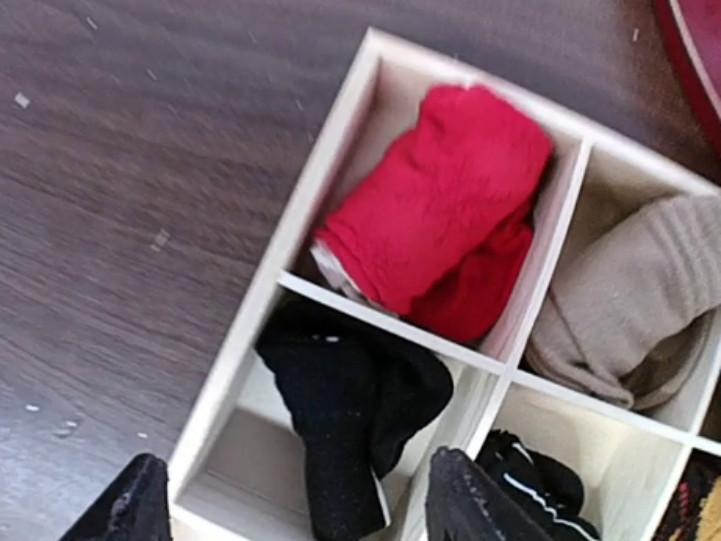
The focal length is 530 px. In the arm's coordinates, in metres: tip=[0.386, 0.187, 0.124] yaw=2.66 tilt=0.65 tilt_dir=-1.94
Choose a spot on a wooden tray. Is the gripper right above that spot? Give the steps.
Wooden tray: pixel (240, 505)
Spot straight below the gripper: (316, 417)
Offset right in the picture ≈ -0.030 m
Offset up in the picture ≈ -0.039 m
Picture right, in the arm's axes = (cos(yaw), sin(yaw)) = (cos(2.66), sin(2.66)) = (-0.886, 0.463)
Picture up, in the arm's axes = (-sin(yaw), cos(yaw)) = (-0.463, -0.886)
Move = offset right * picture right + offset up * picture up = -0.030 * (-0.886, 0.463) + (-0.039) * (-0.463, -0.886) = (0.045, 0.021) m
Target = tip + move = (0.386, 0.187) + (0.045, 0.021) = (0.431, 0.208) m
Distance to move = sqrt(0.045^2 + 0.021^2) = 0.050 m
Lined up (within 0.02 m)? 0.050 >= 0.02, so no
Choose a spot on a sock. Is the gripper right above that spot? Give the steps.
Sock: pixel (322, 365)
Spot straight below the gripper: (316, 417)
Offset right in the picture ≈ 0.002 m
Offset up in the picture ≈ 0.018 m
Picture right, in the arm's axes = (cos(yaw), sin(yaw)) = (cos(2.66), sin(2.66)) = (-0.886, 0.463)
Picture up, in the arm's axes = (-sin(yaw), cos(yaw)) = (-0.463, -0.886)
Move = offset right * picture right + offset up * picture up = 0.002 * (-0.886, 0.463) + 0.018 * (-0.463, -0.886) = (-0.010, -0.015) m
Target = tip + move = (0.386, 0.187) + (-0.010, -0.015) = (0.376, 0.172) m
Distance to move = sqrt((-0.010)^2 + (-0.015)^2) = 0.018 m
Lined up (within 0.02 m)? 0.018 < 0.02, so yes
